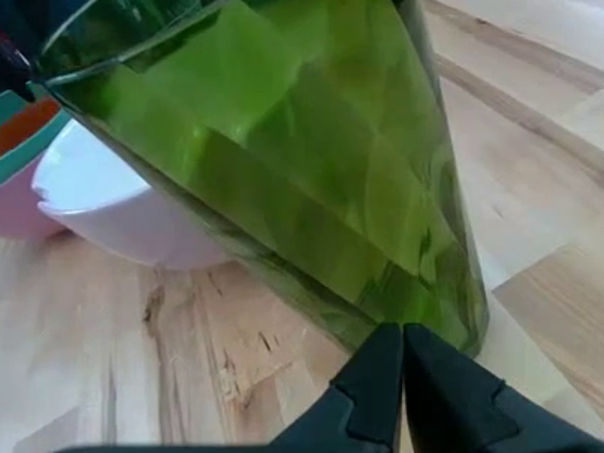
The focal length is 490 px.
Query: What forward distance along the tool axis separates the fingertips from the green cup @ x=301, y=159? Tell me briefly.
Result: 11 millimeters forward.
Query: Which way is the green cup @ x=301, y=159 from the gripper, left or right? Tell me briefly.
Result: Looks like left.
